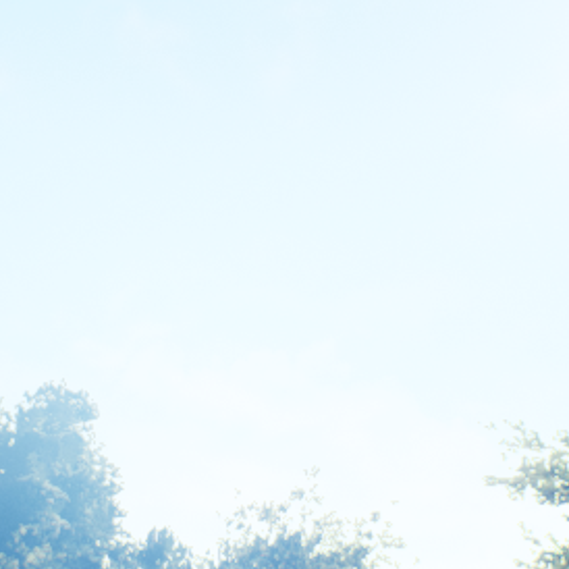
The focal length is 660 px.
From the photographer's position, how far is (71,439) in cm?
7545

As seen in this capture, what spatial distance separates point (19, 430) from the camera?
227ft

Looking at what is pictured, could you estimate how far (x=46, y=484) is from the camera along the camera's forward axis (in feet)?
216

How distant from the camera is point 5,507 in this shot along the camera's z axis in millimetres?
61736
